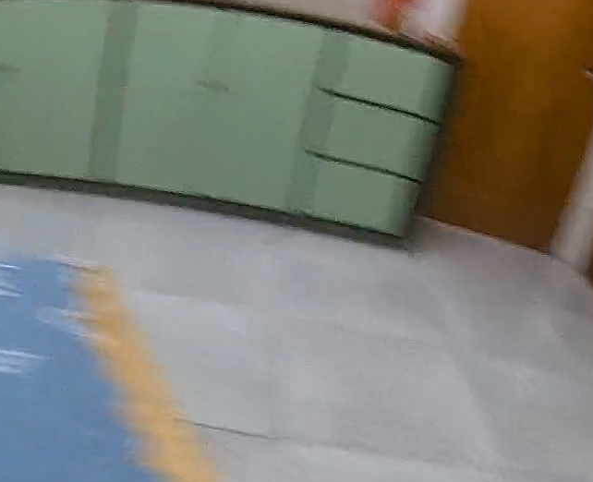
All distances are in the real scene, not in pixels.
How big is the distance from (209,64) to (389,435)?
1375 millimetres

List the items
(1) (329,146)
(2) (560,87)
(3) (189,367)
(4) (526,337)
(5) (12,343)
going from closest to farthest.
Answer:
(5) (12,343), (3) (189,367), (4) (526,337), (1) (329,146), (2) (560,87)

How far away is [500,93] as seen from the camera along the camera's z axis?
246.7 cm

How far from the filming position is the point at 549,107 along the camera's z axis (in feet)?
8.137

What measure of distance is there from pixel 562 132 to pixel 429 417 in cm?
190.8

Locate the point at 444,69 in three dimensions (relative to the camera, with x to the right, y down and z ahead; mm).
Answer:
(513, -621, 1899)

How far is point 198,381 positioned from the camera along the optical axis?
3.730 feet

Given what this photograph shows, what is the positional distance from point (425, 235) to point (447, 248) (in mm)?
133

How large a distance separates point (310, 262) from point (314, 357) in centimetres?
56.3

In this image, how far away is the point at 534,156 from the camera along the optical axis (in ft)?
8.437

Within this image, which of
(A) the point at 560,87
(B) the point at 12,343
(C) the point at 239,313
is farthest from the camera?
(A) the point at 560,87

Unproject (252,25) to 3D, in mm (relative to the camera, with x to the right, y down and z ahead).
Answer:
(-142, -747, 1848)

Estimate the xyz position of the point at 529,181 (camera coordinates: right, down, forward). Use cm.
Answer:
(112.8, -33.2, 261.5)

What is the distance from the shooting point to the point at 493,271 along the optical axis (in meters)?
2.206

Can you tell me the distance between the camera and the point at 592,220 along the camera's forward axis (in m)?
2.552

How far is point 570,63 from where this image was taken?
2.398 meters

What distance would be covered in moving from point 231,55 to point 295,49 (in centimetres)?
21.5

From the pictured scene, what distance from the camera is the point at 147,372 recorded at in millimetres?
333

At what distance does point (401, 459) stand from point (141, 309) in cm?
72.1

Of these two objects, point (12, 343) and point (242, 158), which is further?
point (242, 158)

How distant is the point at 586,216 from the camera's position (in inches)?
102.44

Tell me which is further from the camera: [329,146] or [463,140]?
[463,140]

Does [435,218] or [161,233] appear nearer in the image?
[161,233]
